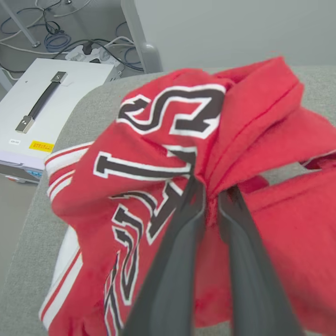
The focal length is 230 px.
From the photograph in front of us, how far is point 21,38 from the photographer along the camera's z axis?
110.8 cm

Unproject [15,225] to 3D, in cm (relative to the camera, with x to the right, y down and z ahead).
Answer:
(-41.2, 15.5, 67.8)

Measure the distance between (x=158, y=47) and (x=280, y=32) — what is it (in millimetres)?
275

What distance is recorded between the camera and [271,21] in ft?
1.392

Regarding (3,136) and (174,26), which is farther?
(3,136)

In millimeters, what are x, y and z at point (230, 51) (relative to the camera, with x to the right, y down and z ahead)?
(144, -272, 503)

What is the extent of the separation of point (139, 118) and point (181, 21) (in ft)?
1.480

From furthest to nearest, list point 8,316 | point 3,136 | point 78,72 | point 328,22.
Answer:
point 78,72, point 3,136, point 328,22, point 8,316

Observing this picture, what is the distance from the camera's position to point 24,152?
550 mm

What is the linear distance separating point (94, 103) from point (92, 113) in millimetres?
20

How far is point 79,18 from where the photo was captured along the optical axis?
115.1cm

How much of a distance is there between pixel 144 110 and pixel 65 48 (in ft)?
3.585

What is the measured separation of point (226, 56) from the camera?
0.516 m

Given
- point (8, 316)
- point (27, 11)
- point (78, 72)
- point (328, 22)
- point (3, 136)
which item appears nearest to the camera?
point (8, 316)

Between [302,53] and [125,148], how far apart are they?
53.9 centimetres

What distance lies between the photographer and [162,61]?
1.870ft

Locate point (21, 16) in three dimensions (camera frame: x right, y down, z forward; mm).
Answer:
(-756, -786, 1231)

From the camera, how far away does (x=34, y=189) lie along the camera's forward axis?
0.718m

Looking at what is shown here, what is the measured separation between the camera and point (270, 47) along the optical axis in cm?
47.2

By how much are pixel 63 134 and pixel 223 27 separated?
0.386m

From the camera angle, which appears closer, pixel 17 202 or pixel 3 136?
pixel 3 136

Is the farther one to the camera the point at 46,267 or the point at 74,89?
the point at 74,89

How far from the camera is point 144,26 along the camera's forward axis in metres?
0.495
